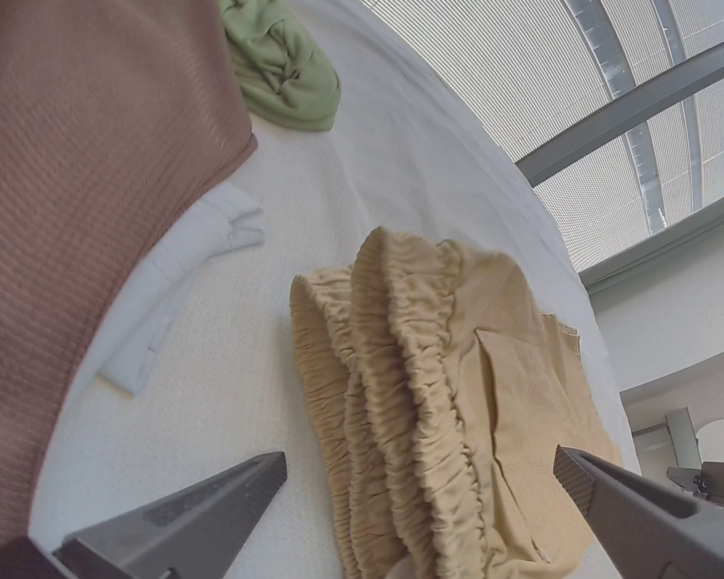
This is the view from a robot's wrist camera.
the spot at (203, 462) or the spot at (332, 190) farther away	the spot at (332, 190)
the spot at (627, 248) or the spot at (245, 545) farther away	the spot at (627, 248)
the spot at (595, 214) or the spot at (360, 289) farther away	the spot at (595, 214)
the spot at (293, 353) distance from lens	11.0 cm
